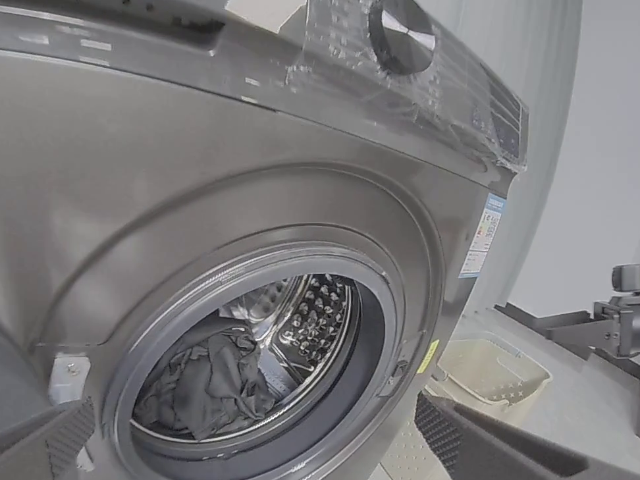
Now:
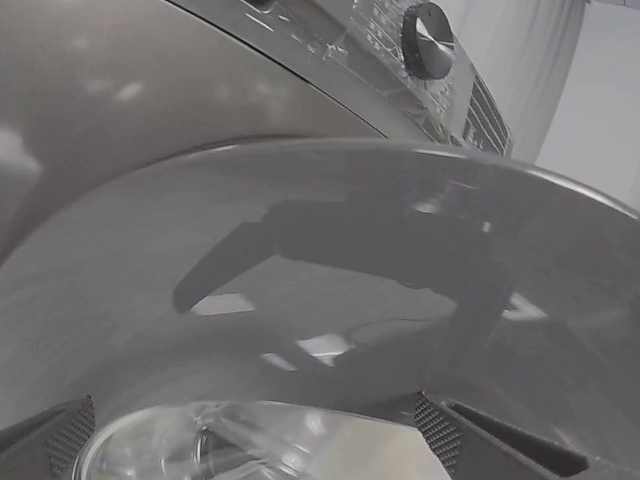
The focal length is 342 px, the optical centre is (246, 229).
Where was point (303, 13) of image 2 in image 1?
[252, 42]
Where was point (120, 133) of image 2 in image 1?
[99, 202]
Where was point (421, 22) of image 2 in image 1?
[388, 16]
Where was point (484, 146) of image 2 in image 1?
[495, 126]
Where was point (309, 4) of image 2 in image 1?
[254, 32]
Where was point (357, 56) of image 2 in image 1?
[323, 71]
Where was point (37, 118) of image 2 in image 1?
[20, 205]
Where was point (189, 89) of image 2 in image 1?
[155, 147]
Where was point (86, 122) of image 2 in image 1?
[65, 199]
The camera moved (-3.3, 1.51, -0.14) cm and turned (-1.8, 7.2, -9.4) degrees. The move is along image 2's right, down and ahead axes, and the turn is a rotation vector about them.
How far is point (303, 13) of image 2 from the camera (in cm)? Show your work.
In image 1: (252, 42)
Lens distortion: too large to triangulate
Estimated depth ≈ 17.7 cm
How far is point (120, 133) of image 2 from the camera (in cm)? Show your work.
In image 1: (99, 202)
Lens distortion: too large to triangulate
Estimated depth ≈ 16.9 cm
